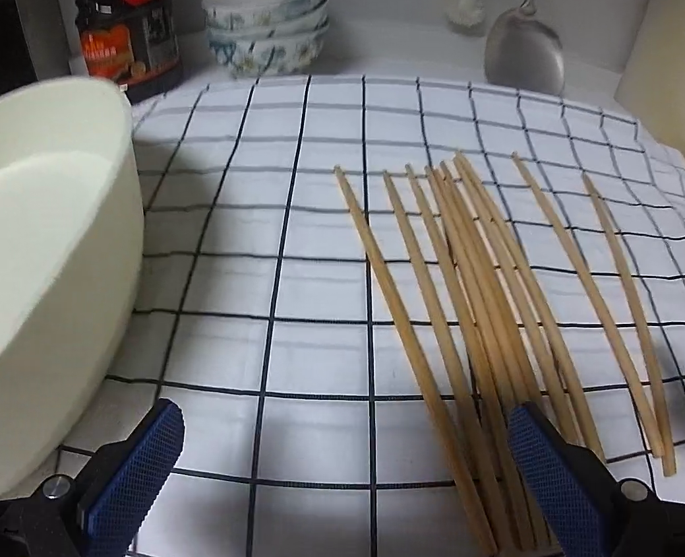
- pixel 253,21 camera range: 11 inches
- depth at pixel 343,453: 6 inches
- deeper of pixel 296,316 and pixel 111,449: Pixel 296,316
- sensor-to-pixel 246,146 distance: 11 inches
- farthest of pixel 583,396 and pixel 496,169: Pixel 496,169
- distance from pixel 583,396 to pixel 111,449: 8 inches
